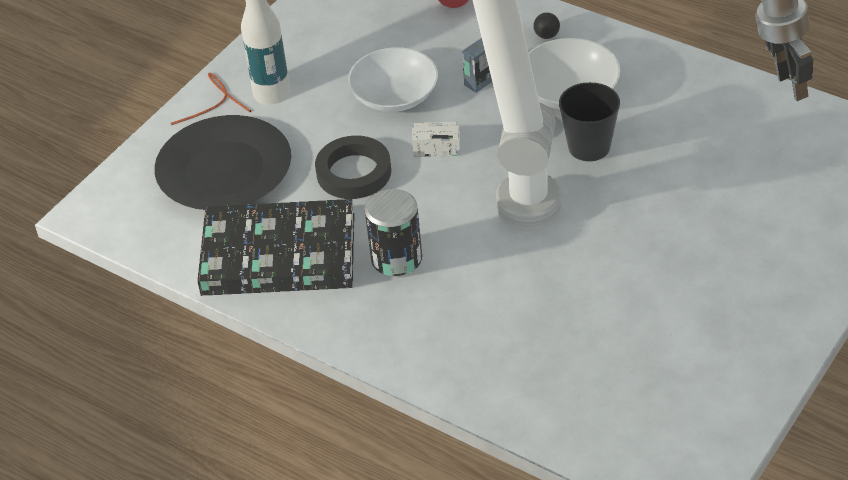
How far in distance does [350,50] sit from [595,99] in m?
0.445

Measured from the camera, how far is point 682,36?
3.753m

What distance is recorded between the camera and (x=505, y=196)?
99.69 inches

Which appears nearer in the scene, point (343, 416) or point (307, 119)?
point (307, 119)

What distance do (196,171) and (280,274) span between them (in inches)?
11.34

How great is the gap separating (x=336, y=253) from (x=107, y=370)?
0.886 meters

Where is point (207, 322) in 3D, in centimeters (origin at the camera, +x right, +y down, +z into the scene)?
(-40.6, 15.5, 327.3)

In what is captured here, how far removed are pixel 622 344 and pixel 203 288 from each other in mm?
596

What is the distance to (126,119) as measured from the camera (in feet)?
12.093

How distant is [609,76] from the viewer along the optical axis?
271.8cm

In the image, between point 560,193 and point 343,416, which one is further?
point 343,416

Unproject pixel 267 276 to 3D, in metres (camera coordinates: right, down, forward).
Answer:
(-0.221, 0.051, 2.459)

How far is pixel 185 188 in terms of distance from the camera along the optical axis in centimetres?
262.7

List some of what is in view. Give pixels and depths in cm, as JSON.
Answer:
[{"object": "plate", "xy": [222, 162], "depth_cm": 266.7}]

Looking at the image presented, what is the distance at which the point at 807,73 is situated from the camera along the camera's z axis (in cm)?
223.3

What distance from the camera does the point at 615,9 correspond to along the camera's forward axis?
3.831m

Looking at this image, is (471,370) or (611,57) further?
(611,57)

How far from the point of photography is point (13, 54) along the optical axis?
12.668 ft
